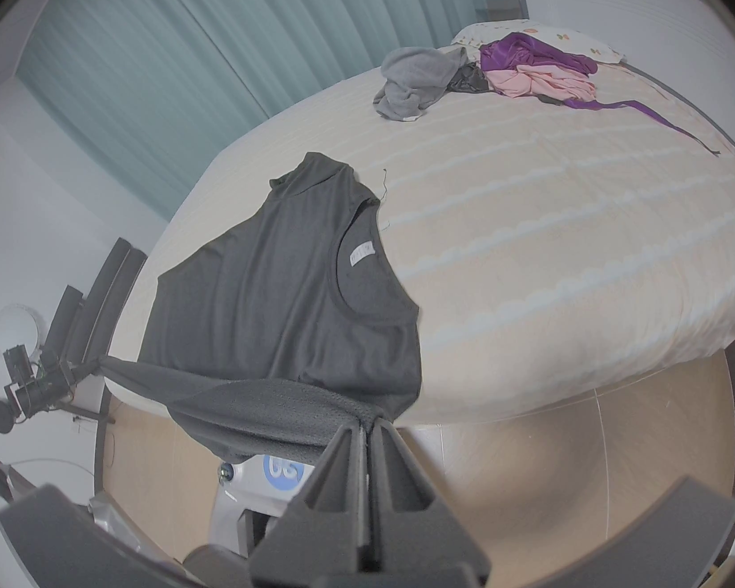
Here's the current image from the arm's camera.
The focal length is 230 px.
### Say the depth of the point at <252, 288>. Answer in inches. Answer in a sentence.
The scene depth at the point at <252, 288> is 12.4in.

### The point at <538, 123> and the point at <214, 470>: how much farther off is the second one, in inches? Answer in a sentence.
The front-to-back separation from the point at <538, 123> back to the point at <214, 470> is 14.1in.

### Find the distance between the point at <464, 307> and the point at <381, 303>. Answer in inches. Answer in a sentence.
The distance separating the point at <464, 307> and the point at <381, 303> is roughly 3.1in.

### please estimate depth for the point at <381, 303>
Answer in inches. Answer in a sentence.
The estimated depth of the point at <381, 303> from the camera is 8.8in.

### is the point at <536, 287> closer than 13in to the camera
yes

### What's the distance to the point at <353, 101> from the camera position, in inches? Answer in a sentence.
Relative to the camera, the point at <353, 101> sits at a depth of 24.5in.

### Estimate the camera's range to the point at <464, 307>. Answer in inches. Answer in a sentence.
Seen from the camera, the point at <464, 307> lies at a depth of 7.8in.

